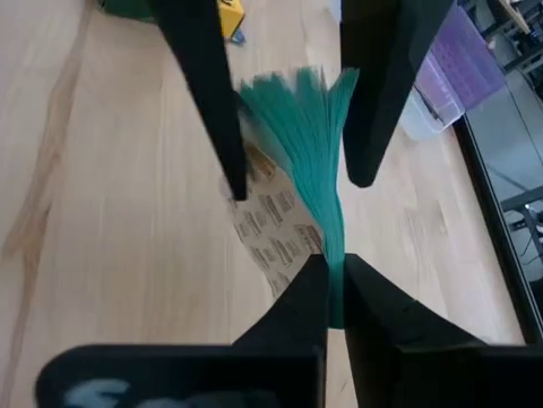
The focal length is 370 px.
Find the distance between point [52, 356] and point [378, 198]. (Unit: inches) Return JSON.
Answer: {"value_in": 10.9}
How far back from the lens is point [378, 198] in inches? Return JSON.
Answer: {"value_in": 13.5}
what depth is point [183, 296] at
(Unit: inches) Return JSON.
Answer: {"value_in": 7.8}
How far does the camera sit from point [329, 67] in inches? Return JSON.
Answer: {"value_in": 15.3}
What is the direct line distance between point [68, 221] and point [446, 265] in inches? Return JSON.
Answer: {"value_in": 13.5}
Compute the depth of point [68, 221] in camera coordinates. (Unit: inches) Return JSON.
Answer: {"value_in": 7.1}
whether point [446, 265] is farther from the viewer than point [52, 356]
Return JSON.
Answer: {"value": true}
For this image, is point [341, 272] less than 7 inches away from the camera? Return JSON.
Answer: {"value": true}
